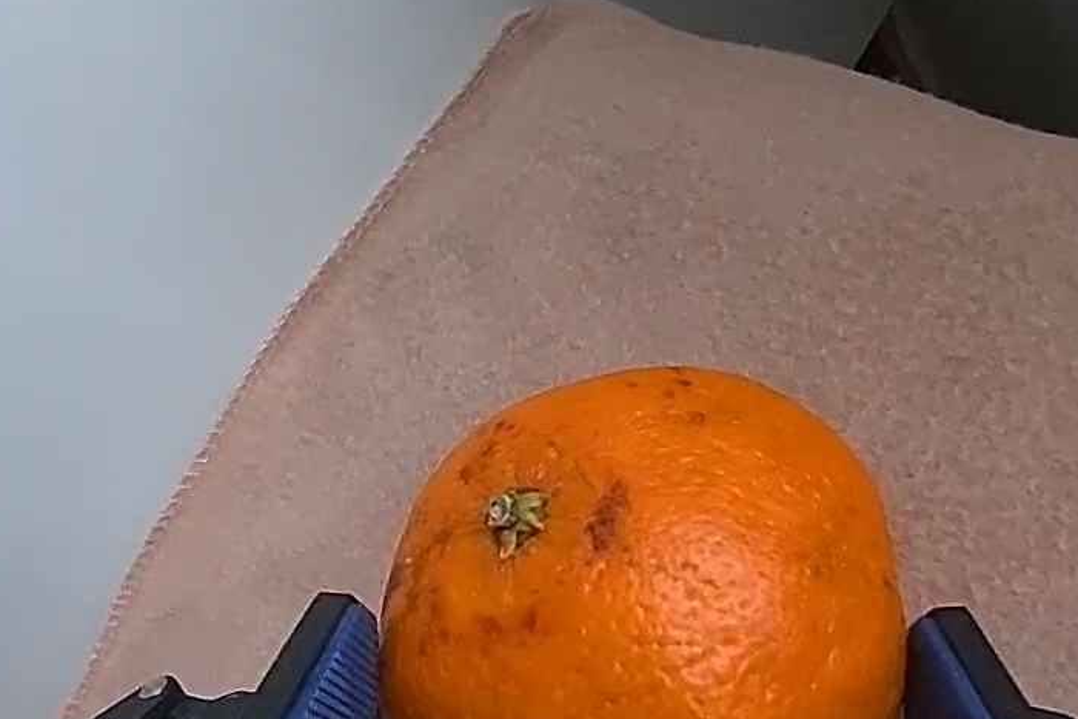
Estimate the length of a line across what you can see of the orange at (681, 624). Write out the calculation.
Real size ≈ 6.6 cm
Edges: (380, 654), (900, 603)
Size in the image = √((900 - 380)² + (654 - 603)²) = 522 px
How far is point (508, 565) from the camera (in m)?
0.109
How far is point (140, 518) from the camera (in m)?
0.223
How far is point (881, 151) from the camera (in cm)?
16.6
